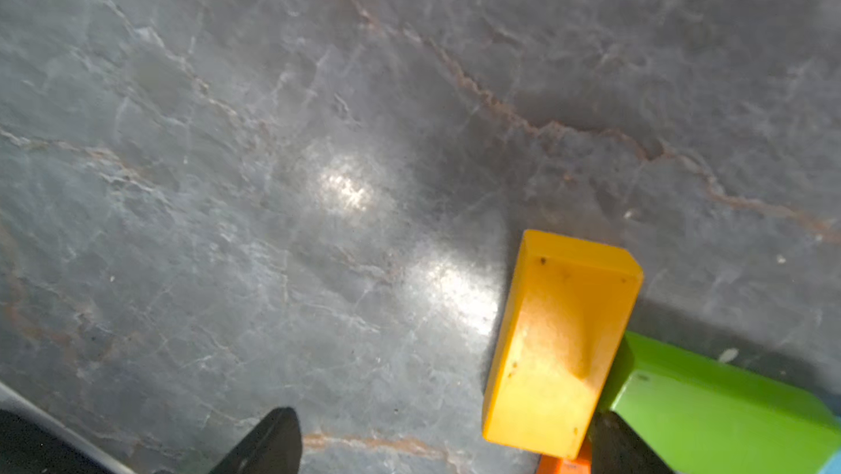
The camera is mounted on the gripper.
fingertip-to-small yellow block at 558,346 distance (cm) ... 3.7
